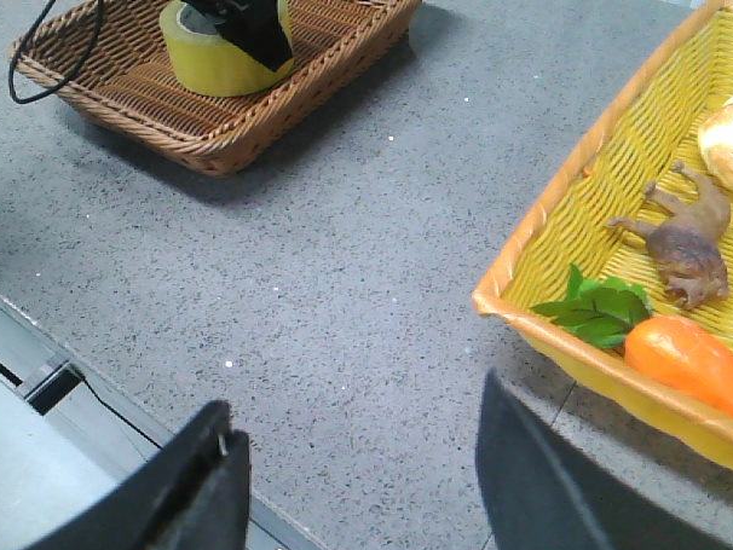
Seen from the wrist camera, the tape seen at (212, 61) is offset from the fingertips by 0.118 metres to the left.
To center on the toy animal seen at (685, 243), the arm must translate right.
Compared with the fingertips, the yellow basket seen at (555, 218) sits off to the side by 0.117 metres to the right.
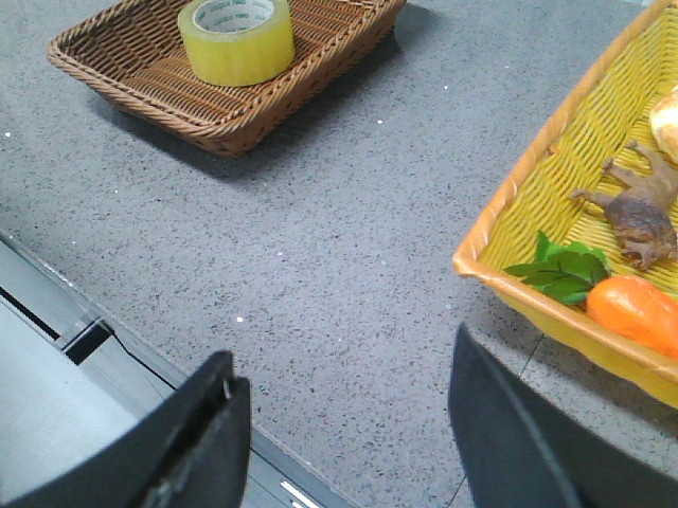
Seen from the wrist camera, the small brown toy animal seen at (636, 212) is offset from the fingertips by 0.198 metres to the right.
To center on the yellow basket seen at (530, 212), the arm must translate right.
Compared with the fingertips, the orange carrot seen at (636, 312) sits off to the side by 0.165 metres to the right.
